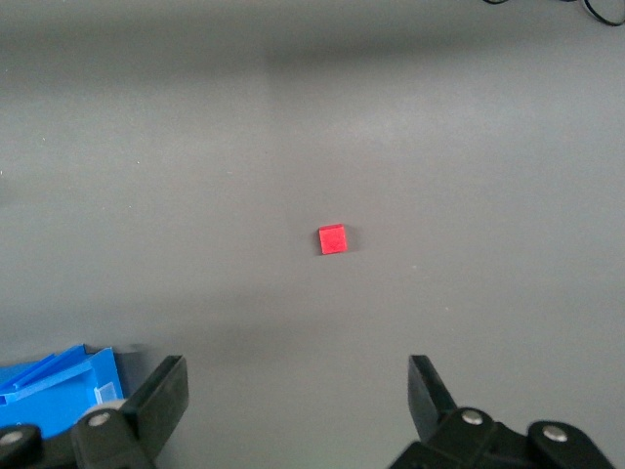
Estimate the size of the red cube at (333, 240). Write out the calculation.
Physical span: about 3.9 cm
Edge pixels: (331, 226), (335, 252)
Span in the image = sqrt((335 - 331)^2 + (252 - 226)^2) = 26 px
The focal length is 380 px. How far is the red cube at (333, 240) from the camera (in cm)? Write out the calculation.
Depth = focal length * physical span / span in the image = 380 * 3.9 / 26 = 57.0 cm
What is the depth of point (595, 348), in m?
0.605
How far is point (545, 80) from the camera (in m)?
0.545
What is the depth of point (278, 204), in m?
0.581
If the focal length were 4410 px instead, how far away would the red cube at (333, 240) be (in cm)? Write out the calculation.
Depth = focal length * physical span / span in the image = 4410 * 3.9 / 26 = 661.5 cm
